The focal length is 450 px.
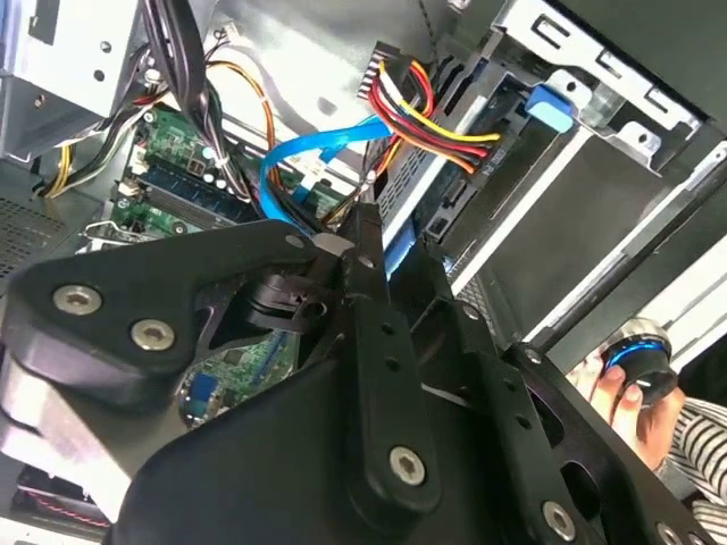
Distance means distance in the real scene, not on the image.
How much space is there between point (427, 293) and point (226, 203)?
22.5 cm

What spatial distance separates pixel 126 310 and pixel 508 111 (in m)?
0.146

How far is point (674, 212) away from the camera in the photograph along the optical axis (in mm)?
169

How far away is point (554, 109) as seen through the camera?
154mm

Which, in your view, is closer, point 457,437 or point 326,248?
point 457,437

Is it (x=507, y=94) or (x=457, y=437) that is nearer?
(x=457, y=437)

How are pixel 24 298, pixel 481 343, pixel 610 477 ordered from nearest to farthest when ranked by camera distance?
1. pixel 24 298
2. pixel 610 477
3. pixel 481 343

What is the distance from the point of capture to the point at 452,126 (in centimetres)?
18.0

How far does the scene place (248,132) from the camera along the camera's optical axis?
1.031ft

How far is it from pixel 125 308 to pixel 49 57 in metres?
0.126

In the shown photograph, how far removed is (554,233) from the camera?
252 mm

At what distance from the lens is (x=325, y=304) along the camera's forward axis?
0.110 m

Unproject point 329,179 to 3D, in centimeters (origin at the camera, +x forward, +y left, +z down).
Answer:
(33.2, 2.3, -6.7)

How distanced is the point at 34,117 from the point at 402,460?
0.652 feet

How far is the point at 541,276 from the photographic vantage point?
24.8cm

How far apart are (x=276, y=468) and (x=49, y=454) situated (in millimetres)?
39

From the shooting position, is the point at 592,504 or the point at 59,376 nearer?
the point at 59,376

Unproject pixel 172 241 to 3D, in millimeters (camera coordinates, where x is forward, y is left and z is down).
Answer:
(88, 37, -6)

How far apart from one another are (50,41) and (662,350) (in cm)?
47.5

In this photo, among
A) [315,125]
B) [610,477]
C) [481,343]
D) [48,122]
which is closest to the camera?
[610,477]

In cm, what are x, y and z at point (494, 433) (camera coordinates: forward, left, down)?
(7.9, -2.3, 2.9)

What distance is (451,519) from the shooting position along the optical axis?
0.216ft

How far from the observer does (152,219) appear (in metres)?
0.339
